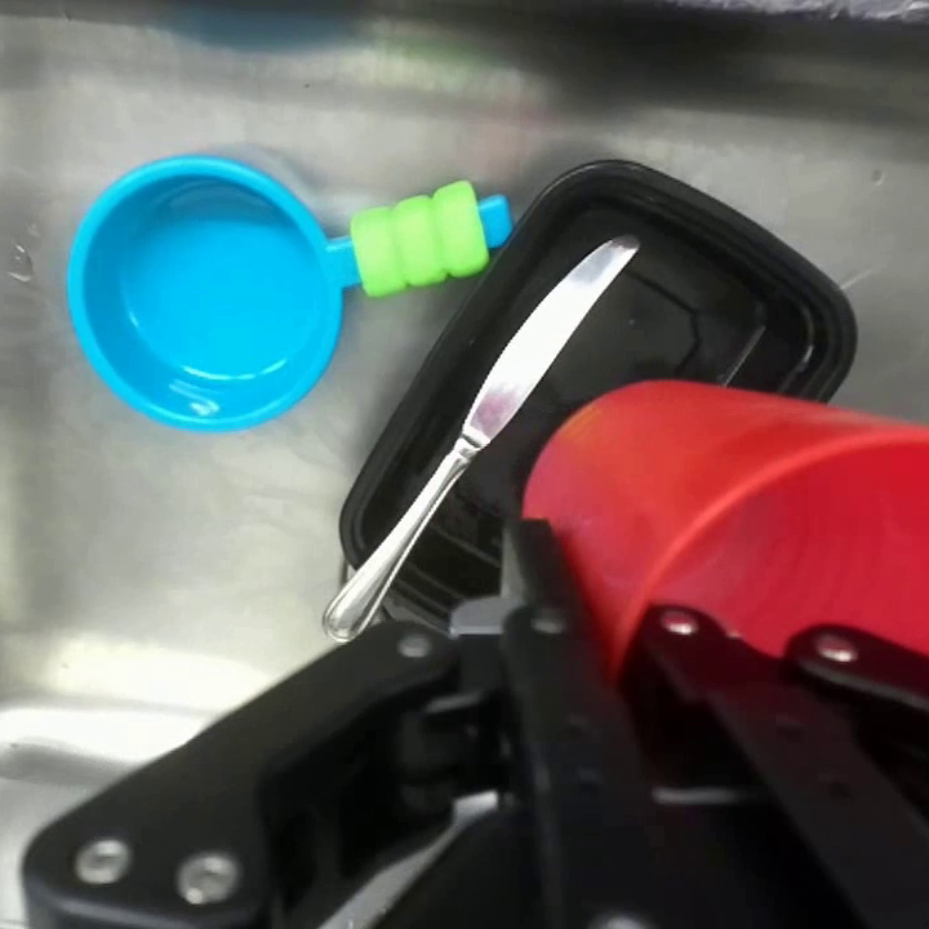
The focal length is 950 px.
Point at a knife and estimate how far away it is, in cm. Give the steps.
Location: (537, 350)
Edge pixels: (329, 636), (613, 239)
Size in pixels = sqrt((613 - 329)^2 + (636 - 239)^2) = 488 px
Physical size ≈ 22.8 cm
Depth = focal length * physical size / size in pixels = 950 * 22.8 / 488 = 44.4 cm
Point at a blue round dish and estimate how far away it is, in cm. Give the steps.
Location: (201, 290)
Edge pixels: (271, 418), (294, 191)
Size in pixels = sqrt((294 - 271)^2 + (418 - 191)^2) = 228 px
Physical size ≈ 10.2 cm
Depth = focal length * physical size / size in pixels = 950 * 10.2 / 228 = 42.5 cm
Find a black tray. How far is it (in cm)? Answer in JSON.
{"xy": [705, 284], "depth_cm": 42.0}
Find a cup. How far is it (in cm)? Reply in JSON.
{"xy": [859, 518], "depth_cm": 17.8}
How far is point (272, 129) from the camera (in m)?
0.41
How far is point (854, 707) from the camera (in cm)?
11.4
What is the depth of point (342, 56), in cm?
39.7
